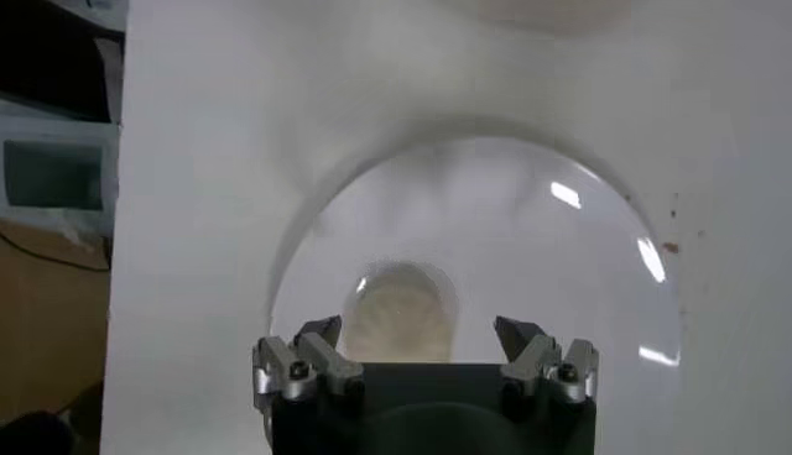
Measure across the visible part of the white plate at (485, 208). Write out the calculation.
Physical size ≈ 30.8 cm
Edges: (325, 209), (679, 340)
Apparent size = sqrt((679 - 325)^2 + (340 - 209)^2) = 377 px
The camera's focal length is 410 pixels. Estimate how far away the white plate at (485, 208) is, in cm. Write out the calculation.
Depth = focal length * physical size / apparent size = 410 * 30.8 / 377 = 33.5 cm
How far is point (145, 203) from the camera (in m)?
0.296
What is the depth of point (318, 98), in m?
0.310
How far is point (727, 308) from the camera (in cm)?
34.5
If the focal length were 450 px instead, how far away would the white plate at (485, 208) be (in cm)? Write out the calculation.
Depth = focal length * physical size / apparent size = 450 * 30.8 / 377 = 36.8 cm
